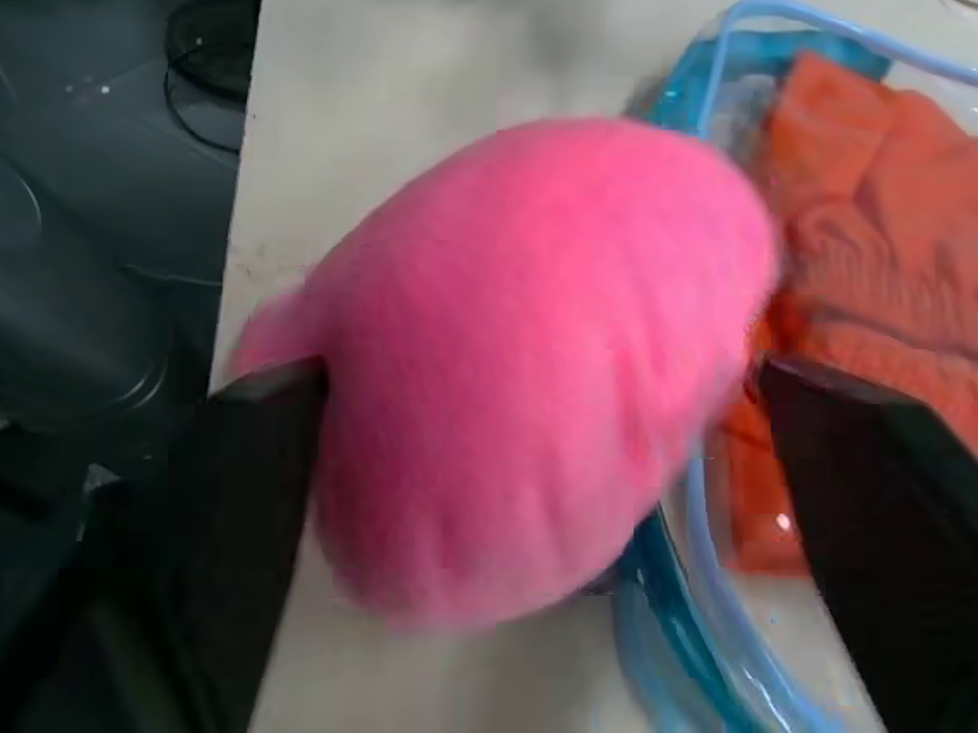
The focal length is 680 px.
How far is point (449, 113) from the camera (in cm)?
24.1
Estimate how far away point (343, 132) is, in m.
0.224
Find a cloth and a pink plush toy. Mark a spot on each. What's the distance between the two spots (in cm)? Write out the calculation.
Cloth: at (913, 292), depth ≈ 19.3 cm
Pink plush toy: at (528, 322), depth ≈ 8.9 cm
Difference in the image plane ≈ 11.8 cm
Depth difference = 19.3 - 8.9 = 10.4 cm
Total distance = √(difference in the image plane² + depth difference²) = √(11.8² + 10.4²) = 15.7 cm
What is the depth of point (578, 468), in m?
0.088
